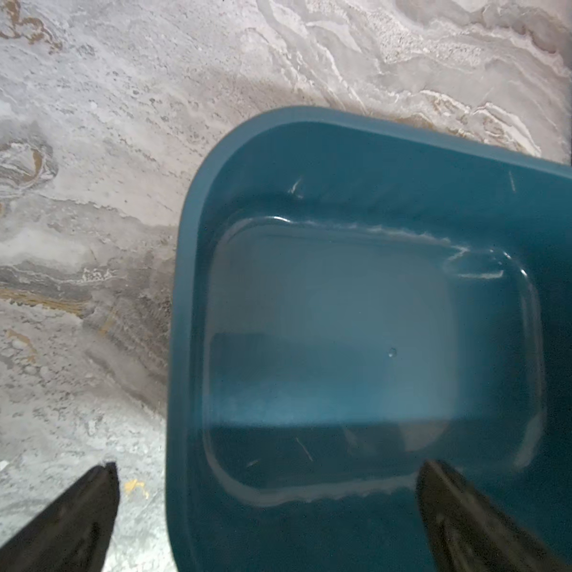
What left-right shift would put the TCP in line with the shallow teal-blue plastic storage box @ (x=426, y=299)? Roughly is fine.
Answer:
Probably 9 centimeters to the right.
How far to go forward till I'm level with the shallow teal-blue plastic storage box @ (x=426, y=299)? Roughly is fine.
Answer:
Still 10 centimeters.
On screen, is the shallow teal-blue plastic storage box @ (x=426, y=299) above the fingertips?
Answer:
Yes.
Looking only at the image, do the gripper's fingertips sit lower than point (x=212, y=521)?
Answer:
No.
